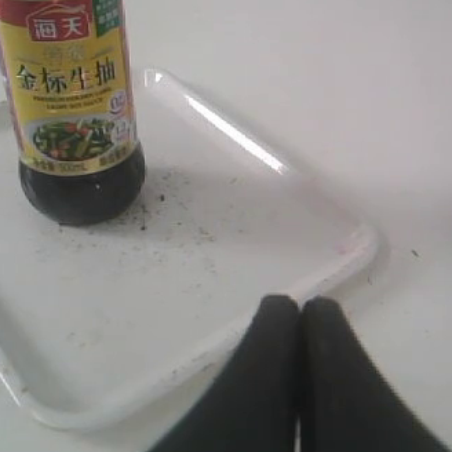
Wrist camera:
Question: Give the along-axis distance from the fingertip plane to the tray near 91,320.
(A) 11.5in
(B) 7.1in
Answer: (B)

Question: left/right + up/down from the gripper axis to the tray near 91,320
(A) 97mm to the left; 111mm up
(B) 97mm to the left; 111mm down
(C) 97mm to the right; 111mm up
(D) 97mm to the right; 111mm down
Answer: (B)

